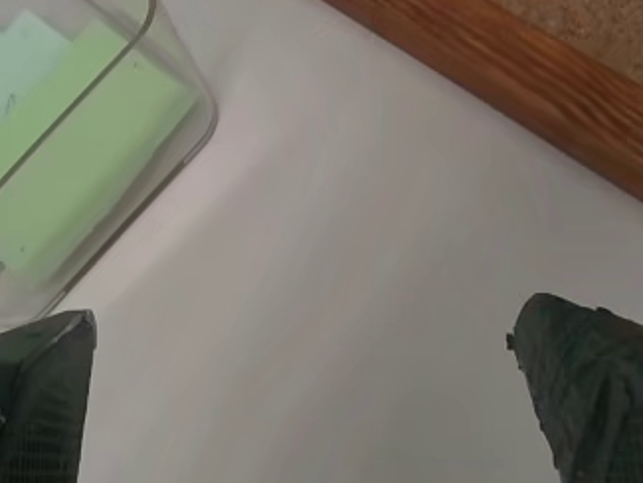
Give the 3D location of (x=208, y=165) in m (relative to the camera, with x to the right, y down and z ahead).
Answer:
(-0.034, -0.023, 0.233)

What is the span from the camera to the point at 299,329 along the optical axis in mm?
213

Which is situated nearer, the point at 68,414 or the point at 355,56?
the point at 68,414

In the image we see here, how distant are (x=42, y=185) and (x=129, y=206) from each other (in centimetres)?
3.0

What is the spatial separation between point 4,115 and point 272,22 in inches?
3.48

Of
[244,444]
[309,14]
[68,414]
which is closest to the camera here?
[68,414]

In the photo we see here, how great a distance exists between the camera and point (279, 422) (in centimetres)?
20.4

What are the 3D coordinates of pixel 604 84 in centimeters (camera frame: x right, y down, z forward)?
(6.7, -3.7, 19.4)

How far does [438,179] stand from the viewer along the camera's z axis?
0.719 ft

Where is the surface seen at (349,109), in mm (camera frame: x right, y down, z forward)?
(8, -38, 230)

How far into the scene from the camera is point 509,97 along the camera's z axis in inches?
8.07

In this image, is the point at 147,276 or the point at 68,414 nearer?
the point at 68,414

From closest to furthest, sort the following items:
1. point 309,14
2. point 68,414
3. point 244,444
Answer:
1. point 68,414
2. point 244,444
3. point 309,14

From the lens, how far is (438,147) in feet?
0.728

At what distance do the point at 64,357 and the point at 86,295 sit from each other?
145 millimetres

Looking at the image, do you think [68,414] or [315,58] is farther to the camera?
[315,58]

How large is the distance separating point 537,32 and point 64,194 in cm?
13.3

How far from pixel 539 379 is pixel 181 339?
0.447 ft

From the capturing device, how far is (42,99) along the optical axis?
0.236 meters

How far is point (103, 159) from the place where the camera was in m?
0.217

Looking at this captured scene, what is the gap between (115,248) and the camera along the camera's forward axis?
230 mm

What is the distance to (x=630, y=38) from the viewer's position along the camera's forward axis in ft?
0.696
